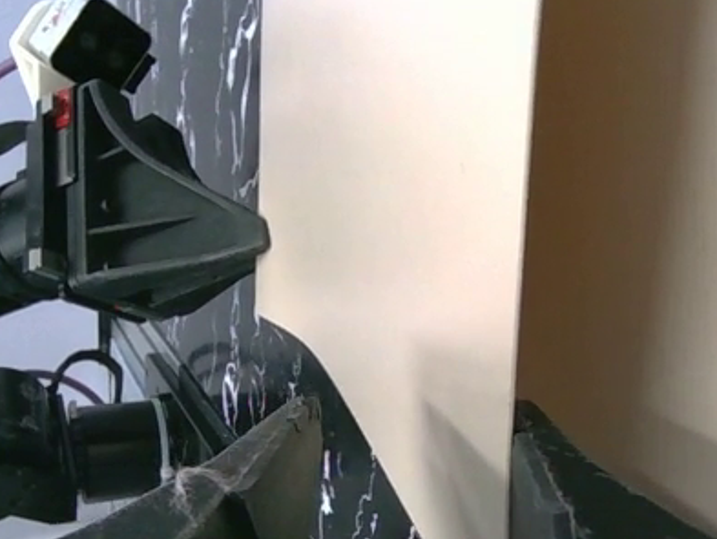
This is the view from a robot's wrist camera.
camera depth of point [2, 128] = 0.386 meters
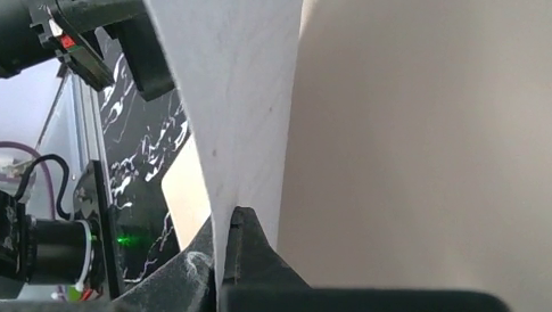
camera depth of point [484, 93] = 0.184 meters
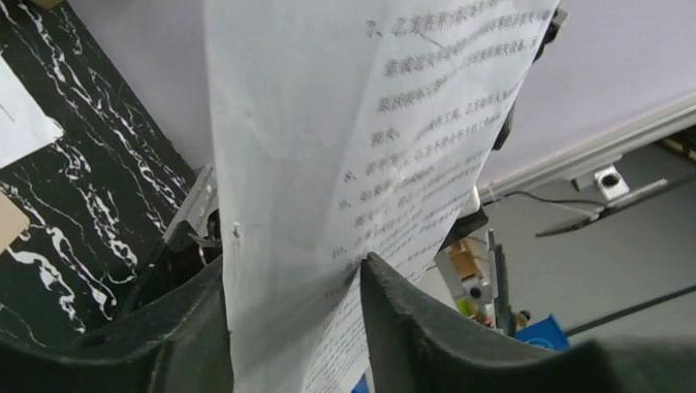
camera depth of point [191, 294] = 0.096 meters
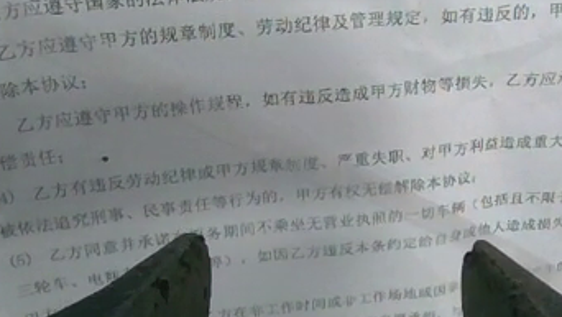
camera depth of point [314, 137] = 0.175 meters
